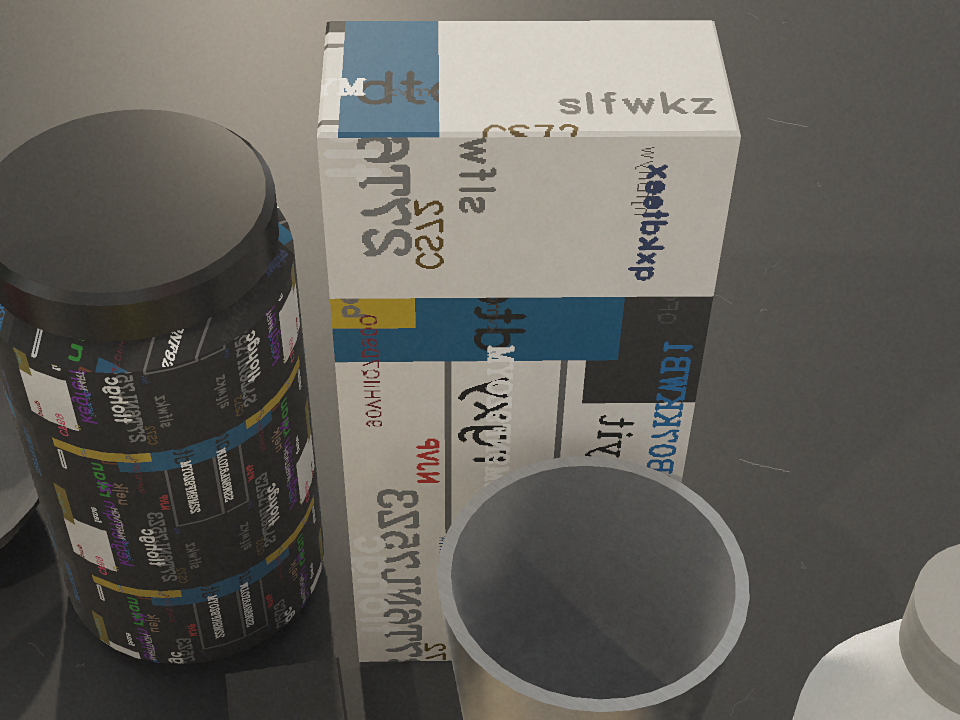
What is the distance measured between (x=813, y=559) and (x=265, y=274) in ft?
0.662

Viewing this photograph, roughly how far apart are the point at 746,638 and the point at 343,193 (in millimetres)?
205

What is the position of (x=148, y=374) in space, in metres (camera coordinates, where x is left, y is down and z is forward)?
(0.075, 0.003, 0.341)

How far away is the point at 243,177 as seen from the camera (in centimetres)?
35.6

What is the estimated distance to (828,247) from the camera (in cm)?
56.0

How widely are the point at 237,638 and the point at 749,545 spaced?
6.21 inches

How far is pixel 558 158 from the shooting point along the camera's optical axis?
0.992ft

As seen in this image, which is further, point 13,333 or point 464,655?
point 13,333

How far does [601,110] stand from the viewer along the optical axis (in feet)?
0.995

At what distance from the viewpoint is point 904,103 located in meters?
0.623

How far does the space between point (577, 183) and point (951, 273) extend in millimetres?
288

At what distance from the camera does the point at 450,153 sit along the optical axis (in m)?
0.301

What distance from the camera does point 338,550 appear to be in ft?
1.511

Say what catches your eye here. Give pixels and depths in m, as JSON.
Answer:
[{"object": "box", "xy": [510, 269], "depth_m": 0.324}]

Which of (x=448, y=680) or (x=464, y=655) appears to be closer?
(x=464, y=655)

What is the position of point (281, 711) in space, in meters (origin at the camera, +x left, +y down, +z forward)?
(0.051, 0.090, 0.386)

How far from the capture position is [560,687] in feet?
1.341

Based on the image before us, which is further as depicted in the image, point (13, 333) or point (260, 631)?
point (260, 631)
